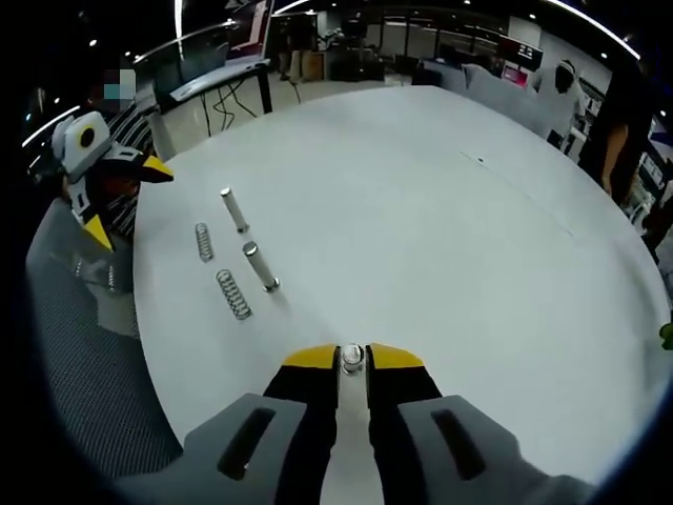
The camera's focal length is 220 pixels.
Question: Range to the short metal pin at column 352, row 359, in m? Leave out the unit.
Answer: 0.117

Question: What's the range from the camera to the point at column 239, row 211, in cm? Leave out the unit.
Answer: 22.2

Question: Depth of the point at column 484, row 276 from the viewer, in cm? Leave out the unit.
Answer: 20.1

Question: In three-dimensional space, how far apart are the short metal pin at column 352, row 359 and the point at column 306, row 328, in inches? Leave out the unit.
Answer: 2.7

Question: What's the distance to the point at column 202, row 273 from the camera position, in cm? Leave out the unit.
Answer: 20.8

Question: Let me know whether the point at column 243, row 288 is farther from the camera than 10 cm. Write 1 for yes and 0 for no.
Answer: 1

